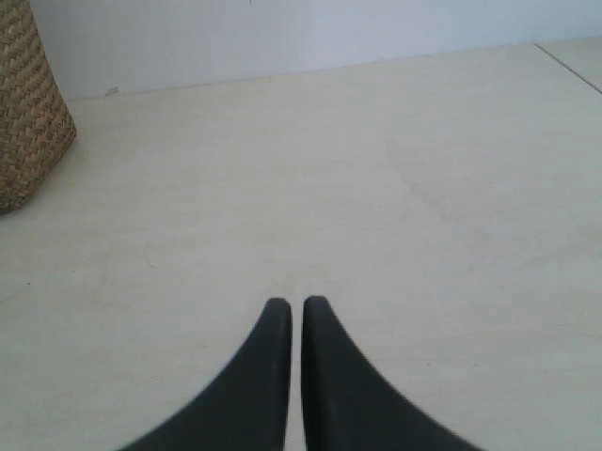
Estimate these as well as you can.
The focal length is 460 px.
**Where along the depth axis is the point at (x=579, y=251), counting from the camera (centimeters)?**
approximately 34.9 cm

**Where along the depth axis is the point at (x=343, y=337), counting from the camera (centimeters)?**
approximately 9.4 cm

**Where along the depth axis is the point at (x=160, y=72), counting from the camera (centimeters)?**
approximately 65.4 cm

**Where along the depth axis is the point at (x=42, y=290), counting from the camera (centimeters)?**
approximately 36.8 cm

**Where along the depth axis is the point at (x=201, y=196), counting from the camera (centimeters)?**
approximately 45.1 cm

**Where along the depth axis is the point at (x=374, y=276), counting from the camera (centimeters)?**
approximately 34.7 cm

